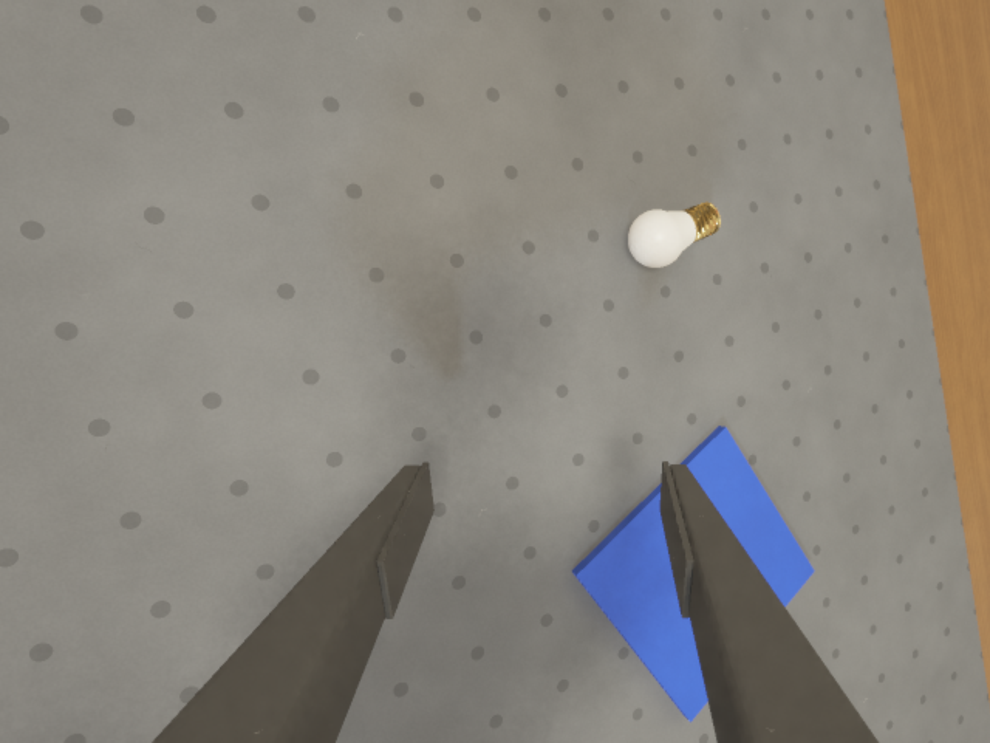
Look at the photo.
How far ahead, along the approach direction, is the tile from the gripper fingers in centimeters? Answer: 5.0 cm
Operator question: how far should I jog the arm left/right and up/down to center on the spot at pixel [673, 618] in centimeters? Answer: right: 4.9 cm, down: 9.9 cm
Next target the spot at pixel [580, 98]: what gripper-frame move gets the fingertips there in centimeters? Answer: right: 1.0 cm, up: 10.4 cm, forward: 11.4 cm
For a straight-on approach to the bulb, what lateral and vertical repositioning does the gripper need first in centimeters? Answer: right: 4.4 cm, up: 5.6 cm
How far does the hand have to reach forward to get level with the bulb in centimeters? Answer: 8.6 cm
